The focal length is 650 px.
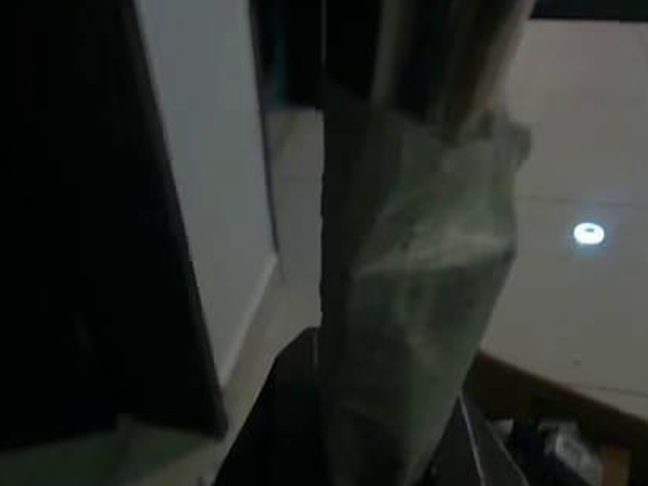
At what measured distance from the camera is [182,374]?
0.883 meters

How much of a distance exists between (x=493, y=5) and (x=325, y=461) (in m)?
0.047

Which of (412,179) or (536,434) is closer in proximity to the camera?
(412,179)

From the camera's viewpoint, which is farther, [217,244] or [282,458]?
[217,244]

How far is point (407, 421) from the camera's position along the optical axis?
2.39 inches

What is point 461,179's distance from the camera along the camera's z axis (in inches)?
2.58

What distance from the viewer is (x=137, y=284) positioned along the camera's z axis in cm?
79.6

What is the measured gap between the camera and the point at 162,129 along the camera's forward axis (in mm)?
685

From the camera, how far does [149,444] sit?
984mm

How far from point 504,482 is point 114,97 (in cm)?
62.4

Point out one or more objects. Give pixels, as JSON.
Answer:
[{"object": "plastic-wrapped broom pole", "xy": [419, 287]}]

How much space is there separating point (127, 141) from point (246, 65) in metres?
0.302

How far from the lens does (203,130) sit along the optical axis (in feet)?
2.617

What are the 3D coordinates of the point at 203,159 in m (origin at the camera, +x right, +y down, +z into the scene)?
(-0.149, -0.103, 0.807)

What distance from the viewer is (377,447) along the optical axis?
0.062m

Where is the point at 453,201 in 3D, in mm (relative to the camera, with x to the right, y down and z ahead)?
(13, -4, 66)
